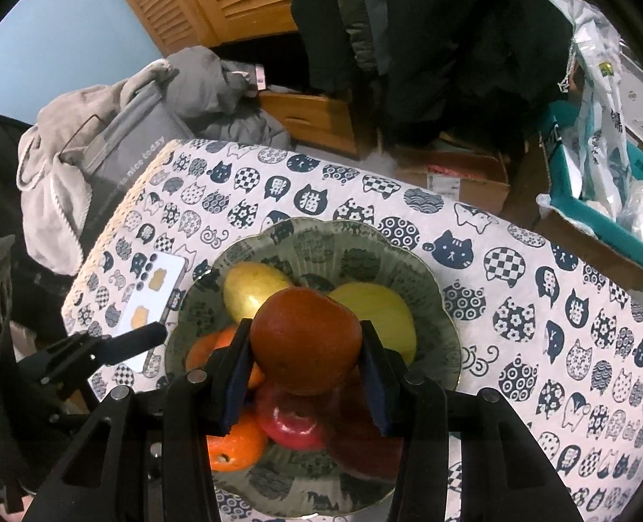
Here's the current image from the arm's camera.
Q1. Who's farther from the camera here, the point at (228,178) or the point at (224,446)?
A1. point at (228,178)

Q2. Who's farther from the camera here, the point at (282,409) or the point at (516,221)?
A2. point at (516,221)

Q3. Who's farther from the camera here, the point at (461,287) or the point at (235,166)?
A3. point at (235,166)

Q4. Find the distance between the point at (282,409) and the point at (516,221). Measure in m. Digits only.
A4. 0.516

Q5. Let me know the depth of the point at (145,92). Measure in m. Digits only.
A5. 0.330

